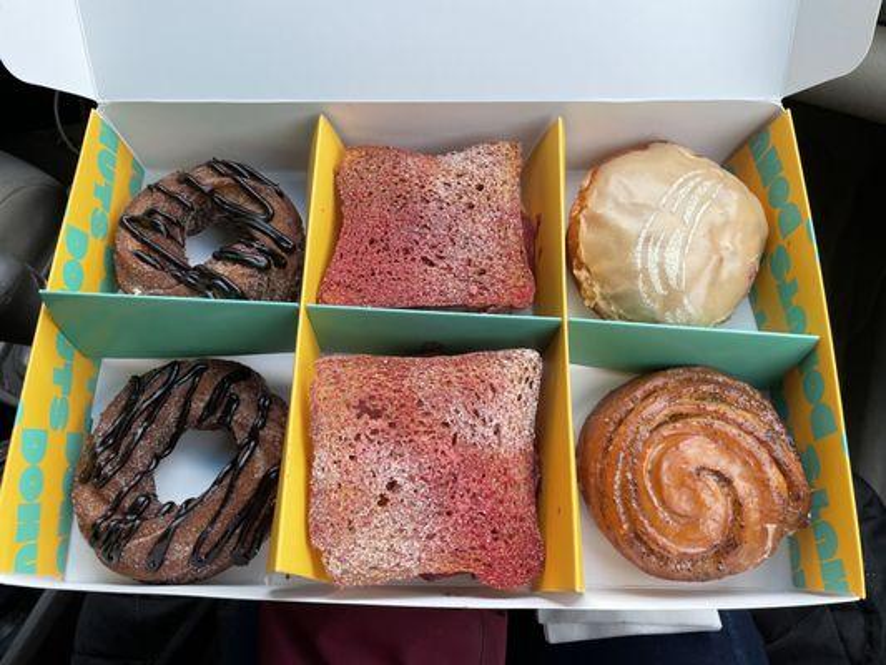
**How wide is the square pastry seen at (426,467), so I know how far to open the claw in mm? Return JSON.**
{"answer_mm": 98}

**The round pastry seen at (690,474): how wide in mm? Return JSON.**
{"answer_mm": 99}

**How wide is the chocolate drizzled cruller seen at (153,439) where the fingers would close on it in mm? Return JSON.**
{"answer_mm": 87}

